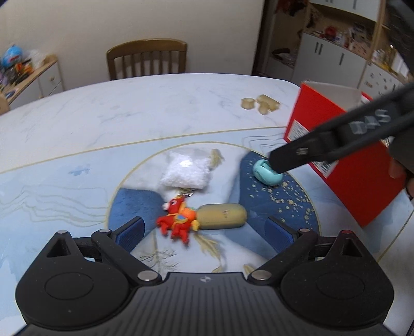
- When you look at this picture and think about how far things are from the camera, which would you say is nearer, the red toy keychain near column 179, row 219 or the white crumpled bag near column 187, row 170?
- The red toy keychain
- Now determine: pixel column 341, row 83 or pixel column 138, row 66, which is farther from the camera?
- Pixel column 341, row 83
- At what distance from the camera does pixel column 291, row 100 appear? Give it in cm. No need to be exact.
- 46 centimetres
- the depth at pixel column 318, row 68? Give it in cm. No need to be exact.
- 178 centimetres
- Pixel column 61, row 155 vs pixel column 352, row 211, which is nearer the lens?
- Pixel column 352, row 211
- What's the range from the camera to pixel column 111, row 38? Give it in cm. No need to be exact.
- 81 centimetres
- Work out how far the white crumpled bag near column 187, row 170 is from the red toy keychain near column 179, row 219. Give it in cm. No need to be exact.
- 6 centimetres
